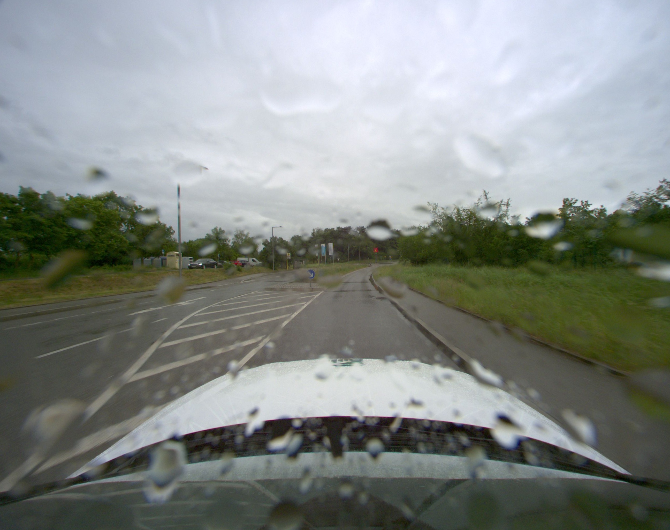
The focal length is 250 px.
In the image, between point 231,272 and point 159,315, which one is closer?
point 159,315

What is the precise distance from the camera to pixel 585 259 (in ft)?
48.6

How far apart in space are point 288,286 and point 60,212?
18.2 metres

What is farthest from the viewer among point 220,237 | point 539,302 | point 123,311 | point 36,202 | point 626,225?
point 220,237

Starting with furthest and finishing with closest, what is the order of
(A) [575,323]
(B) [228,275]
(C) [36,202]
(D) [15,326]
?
(B) [228,275] > (C) [36,202] > (D) [15,326] > (A) [575,323]

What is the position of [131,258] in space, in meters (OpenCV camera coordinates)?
(-27.44, -0.64, 33.11)

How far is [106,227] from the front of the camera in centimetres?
2311

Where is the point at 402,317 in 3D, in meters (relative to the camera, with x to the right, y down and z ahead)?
(1.81, 1.52, 7.20)

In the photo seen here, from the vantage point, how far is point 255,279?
85.2 ft

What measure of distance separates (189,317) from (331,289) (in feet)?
31.2

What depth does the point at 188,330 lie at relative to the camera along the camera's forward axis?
5.73 meters

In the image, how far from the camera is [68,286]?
12064mm

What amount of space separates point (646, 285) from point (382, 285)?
11.5 meters

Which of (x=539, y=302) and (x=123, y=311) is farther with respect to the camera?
(x=123, y=311)

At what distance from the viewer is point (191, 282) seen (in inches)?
778

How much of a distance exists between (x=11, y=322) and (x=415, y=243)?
122 feet

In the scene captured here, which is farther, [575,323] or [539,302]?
[539,302]

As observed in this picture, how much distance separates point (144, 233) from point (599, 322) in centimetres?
3454

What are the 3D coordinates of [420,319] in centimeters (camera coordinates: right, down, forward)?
(203, 138, 632)

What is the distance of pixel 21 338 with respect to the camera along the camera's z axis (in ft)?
17.3

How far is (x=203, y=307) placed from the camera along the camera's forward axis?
8.88 metres

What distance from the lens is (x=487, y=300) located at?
635cm

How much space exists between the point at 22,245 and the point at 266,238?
33862mm
